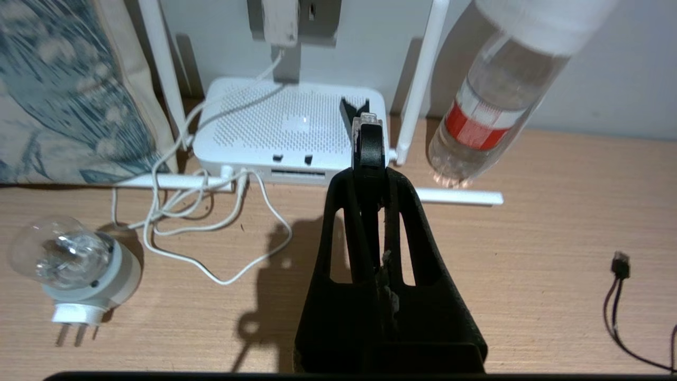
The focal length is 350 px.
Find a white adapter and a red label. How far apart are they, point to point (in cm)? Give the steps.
White adapter: at (285, 38), depth ≈ 29.7 cm
Red label: at (478, 136), depth ≈ 32.8 cm
Gap in the image plane ≈ 19.5 cm
Depth gap = 32.8 - 29.7 = 3.1 cm
Straight-line distance = √(gap in the image plane² + depth gap²) = √(19.5² + 3.1²) = 19.7 cm
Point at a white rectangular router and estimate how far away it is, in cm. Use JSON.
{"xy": [273, 131], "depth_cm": 36.0}
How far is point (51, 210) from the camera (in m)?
0.329
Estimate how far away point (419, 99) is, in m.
0.333
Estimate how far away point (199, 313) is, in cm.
29.3
